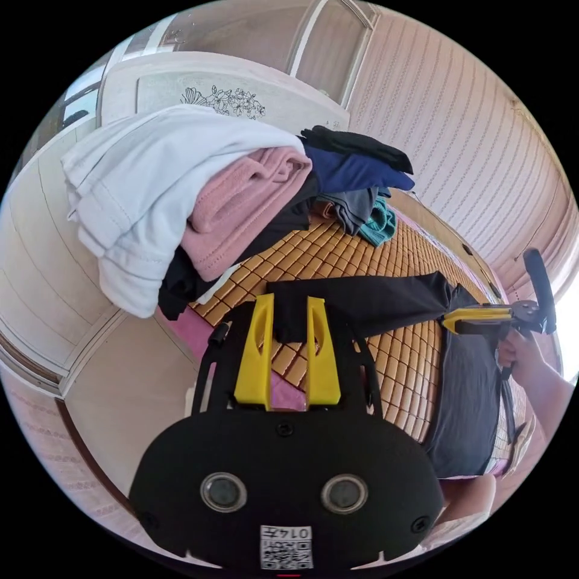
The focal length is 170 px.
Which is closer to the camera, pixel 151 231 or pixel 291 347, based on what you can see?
pixel 151 231

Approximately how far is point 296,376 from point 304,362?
2.1cm

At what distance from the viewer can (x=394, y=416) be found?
0.606ft

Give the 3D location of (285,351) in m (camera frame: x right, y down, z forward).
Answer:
(-0.010, 0.073, 0.217)

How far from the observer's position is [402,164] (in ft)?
0.901

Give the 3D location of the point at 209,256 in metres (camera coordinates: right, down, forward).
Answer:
(-0.058, -0.028, 0.109)

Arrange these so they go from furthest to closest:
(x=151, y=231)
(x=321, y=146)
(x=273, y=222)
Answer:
(x=321, y=146)
(x=273, y=222)
(x=151, y=231)

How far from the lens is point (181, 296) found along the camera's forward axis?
136 mm

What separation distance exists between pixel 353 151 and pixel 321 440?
1.449 ft

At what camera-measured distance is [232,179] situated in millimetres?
96

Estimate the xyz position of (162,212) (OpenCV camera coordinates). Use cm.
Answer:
(-7.1, -4.5, 6.9)

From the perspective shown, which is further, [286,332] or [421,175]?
[421,175]

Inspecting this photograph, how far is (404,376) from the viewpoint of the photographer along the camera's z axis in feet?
0.737

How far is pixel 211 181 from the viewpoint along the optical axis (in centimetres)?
8.8

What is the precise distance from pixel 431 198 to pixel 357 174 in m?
1.481

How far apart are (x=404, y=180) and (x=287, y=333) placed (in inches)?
17.88

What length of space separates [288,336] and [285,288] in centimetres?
7.9

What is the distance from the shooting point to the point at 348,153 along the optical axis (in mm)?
279

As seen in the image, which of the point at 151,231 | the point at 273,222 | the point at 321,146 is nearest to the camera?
the point at 151,231

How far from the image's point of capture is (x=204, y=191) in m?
0.085

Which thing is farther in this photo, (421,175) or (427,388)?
(421,175)

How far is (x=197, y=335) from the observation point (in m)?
0.212

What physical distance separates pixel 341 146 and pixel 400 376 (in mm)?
452
